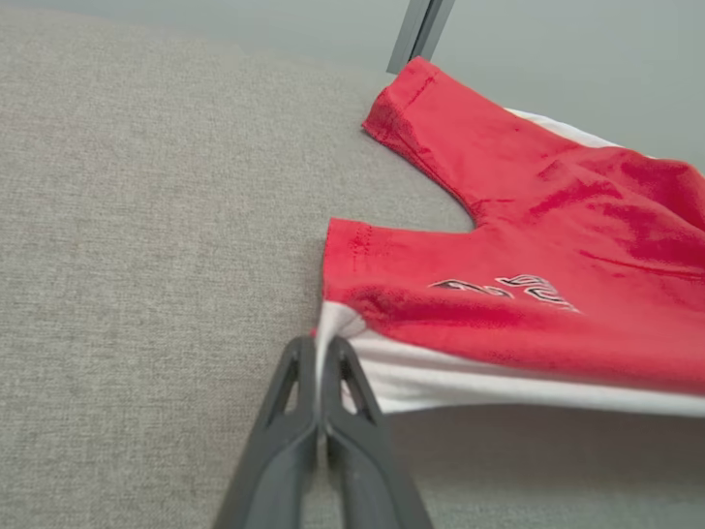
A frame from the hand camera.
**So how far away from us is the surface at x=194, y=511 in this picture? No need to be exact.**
around 13 centimeters

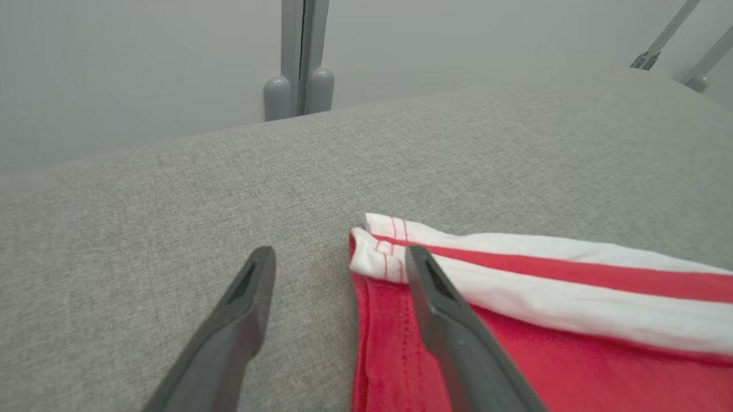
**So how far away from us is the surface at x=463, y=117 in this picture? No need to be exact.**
around 27 centimeters

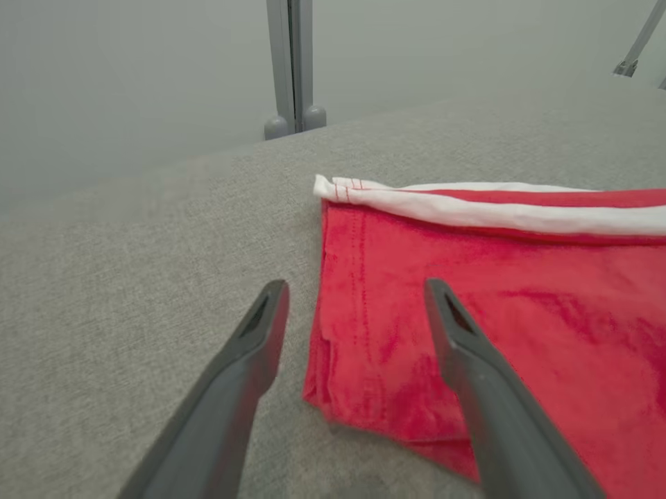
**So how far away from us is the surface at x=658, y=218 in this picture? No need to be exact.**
around 16 centimeters

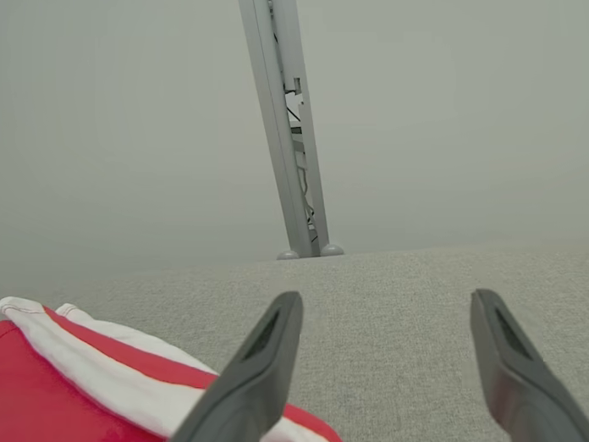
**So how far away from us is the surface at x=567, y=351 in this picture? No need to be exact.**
around 22 centimeters

